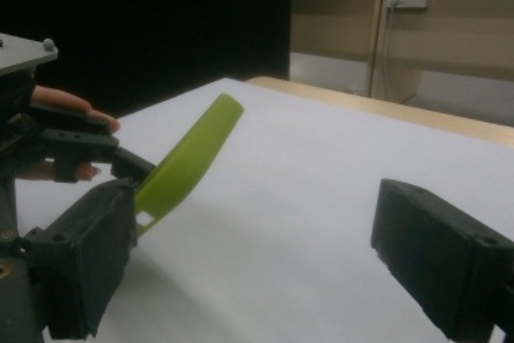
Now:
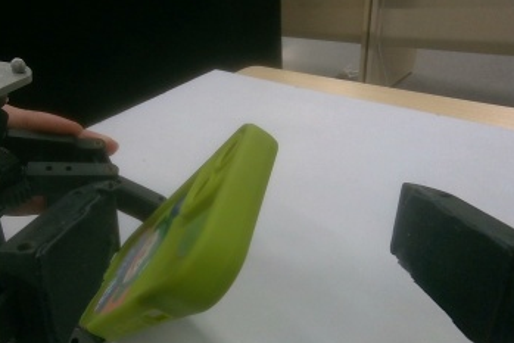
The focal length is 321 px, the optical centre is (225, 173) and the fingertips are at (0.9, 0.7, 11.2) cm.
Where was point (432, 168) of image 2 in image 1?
[422, 174]
